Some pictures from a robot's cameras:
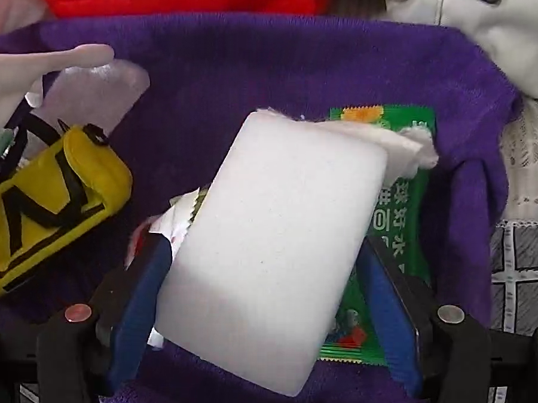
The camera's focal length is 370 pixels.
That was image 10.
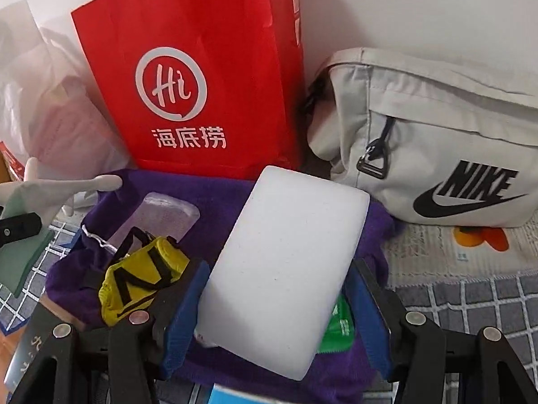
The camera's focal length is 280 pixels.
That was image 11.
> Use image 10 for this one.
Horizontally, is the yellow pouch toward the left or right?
left
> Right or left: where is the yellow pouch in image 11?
left
